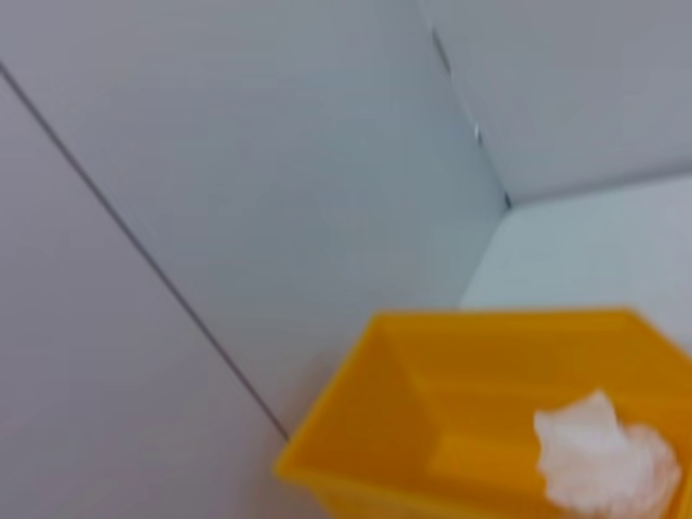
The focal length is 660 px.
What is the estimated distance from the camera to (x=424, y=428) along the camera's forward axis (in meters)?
0.50

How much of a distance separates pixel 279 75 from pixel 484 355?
0.26 meters

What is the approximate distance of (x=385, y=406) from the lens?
1.550ft

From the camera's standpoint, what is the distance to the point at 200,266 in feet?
1.41

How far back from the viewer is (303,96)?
520mm

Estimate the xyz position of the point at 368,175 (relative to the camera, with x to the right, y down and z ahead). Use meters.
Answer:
(0.026, -0.075, 0.571)

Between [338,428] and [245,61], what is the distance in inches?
10.56

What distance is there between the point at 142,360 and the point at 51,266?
7.6 cm

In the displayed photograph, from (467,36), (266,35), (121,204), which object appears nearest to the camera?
(121,204)

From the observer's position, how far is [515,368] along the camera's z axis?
0.43m

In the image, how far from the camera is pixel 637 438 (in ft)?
1.24

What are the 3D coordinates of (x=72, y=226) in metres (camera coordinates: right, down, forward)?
(-0.148, -0.020, 0.370)

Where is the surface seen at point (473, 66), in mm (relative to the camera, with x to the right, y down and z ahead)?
(137, -199, 673)

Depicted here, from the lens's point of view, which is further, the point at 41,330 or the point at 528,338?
the point at 528,338

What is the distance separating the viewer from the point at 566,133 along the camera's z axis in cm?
67.4

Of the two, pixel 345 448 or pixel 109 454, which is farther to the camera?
pixel 345 448

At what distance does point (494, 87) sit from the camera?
2.221 feet

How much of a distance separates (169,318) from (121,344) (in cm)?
3.5

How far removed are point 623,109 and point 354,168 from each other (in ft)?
0.91

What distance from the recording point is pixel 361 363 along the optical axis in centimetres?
46.0

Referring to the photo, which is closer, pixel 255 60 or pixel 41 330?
pixel 41 330

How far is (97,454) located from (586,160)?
0.54 meters

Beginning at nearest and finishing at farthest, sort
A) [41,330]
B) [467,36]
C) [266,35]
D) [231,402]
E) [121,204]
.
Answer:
[41,330], [121,204], [231,402], [266,35], [467,36]
